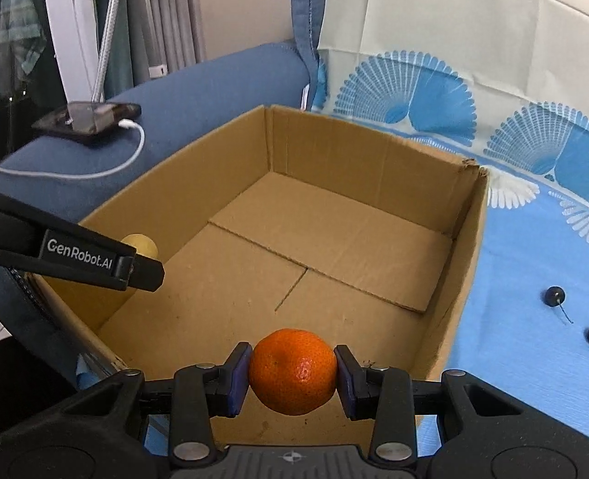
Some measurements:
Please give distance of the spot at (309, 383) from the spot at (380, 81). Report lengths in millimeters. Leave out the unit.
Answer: 612
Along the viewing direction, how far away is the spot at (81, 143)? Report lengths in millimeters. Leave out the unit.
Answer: 311
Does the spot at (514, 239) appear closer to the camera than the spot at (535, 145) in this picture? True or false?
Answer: True
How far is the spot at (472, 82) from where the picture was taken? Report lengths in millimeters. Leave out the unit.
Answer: 512
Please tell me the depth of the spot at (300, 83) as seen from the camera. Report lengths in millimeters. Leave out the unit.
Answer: 607
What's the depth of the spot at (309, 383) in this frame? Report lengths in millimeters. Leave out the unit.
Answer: 113
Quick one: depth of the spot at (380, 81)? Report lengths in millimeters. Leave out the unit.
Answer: 589
